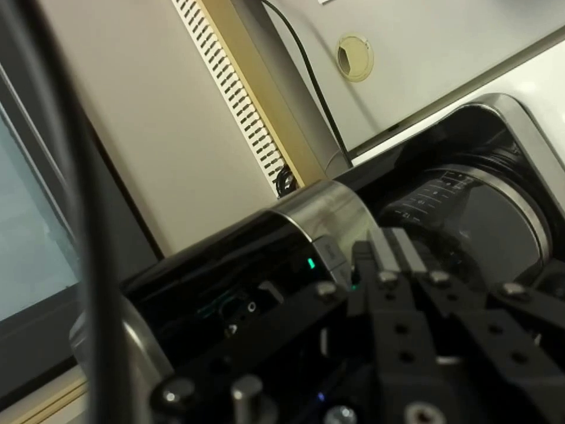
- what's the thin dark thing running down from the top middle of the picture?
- a black cable
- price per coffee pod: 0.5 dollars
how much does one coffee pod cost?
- one coffee pod costs 0.5 dollars.
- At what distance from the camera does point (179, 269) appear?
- 7.6 inches
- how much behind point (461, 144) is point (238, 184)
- 10.8 inches
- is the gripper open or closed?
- looks closed
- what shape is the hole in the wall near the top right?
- round
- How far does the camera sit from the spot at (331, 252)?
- 8.3 inches
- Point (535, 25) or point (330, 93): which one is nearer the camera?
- Point (535, 25)
